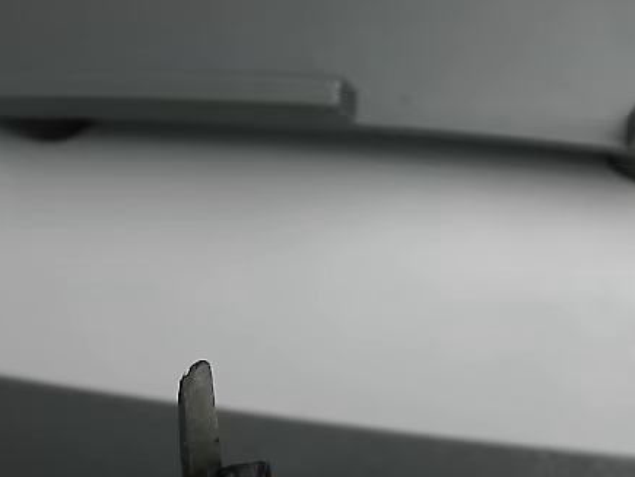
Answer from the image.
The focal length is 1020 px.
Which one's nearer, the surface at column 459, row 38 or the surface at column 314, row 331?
surface at column 459, row 38
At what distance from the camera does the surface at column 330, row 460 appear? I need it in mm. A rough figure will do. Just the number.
272
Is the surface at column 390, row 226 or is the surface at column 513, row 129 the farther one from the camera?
surface at column 390, row 226
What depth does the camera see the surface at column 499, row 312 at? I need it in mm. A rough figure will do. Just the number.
268
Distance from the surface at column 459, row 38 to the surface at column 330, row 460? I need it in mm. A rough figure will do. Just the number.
120
